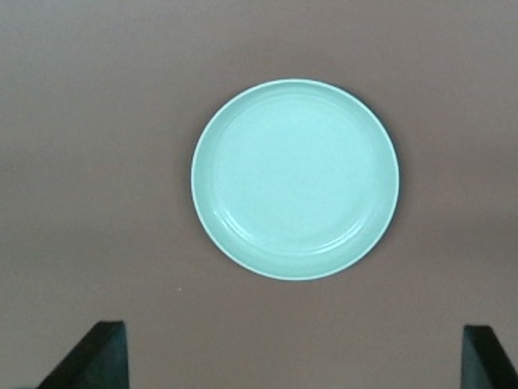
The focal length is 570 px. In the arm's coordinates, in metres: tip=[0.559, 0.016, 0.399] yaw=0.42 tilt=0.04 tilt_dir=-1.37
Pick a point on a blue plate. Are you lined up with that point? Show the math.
Blue plate: at (296, 168)
Where the gripper would land: (325, 131)
Offset right in the picture ~ -0.030 m
Offset up in the picture ~ -0.037 m
Picture right, in the arm's axes = (cos(yaw), sin(yaw)) = (cos(0.42), sin(0.42)) = (0.913, 0.408)
Picture up, in the arm's axes = (-sin(yaw), cos(yaw)) = (-0.408, 0.913)
Move = offset right * picture right + offset up * picture up = -0.030 * (0.913, 0.408) + (-0.037) * (-0.408, 0.913) = (-0.012, -0.046) m
New position = tip + move = (0.559, 0.016) + (-0.012, -0.046) = (0.547, -0.030) m
Distance to move = sqrt((-0.012)**2 + (-0.046)**2) = 0.048 m
Lined up (within 0.02 m)? 0.048 >= 0.02, so no
